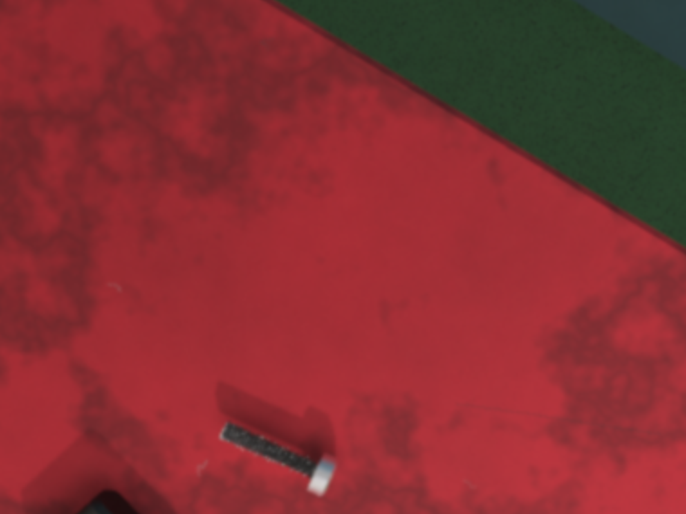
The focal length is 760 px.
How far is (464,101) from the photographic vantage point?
1.028 m

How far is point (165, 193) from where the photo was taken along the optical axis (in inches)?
8.52

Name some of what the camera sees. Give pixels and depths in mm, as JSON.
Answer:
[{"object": "bolt", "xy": [284, 457], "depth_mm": 208}]

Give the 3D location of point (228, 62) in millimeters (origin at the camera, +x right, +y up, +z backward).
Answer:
(-30, 52, -214)

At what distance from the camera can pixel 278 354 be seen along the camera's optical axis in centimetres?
21.5

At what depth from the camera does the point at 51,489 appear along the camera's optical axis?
0.731 feet

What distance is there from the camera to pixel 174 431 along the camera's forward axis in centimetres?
21.9

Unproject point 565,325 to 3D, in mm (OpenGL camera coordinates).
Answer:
(62, -19, -207)

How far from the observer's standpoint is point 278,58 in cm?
21.2

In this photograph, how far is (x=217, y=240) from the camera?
0.707 ft

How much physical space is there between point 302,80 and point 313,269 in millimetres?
51

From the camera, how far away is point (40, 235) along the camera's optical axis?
0.220 meters
